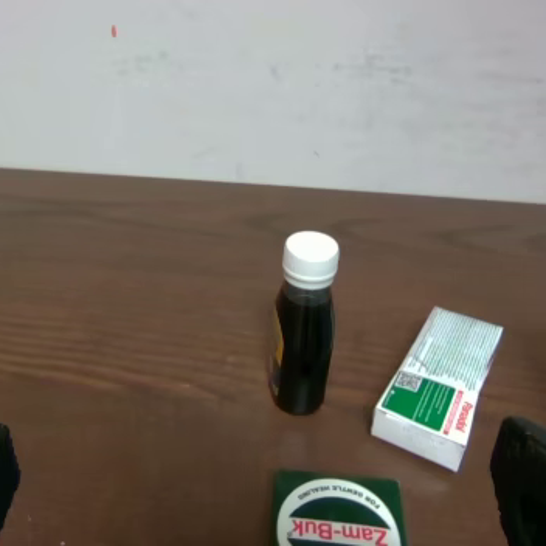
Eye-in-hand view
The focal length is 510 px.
- white-and-green box visible: Y
- pixel of the white cap: x=311, y=261
- the green Zam-Buk tin at pixel x=340, y=514 left/right from fingers: right by 0.046 m
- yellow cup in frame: N
